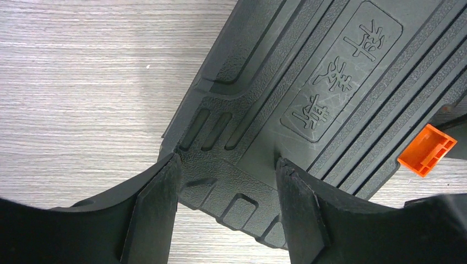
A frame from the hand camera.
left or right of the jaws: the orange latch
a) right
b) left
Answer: a
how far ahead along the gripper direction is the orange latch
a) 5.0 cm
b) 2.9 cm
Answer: b
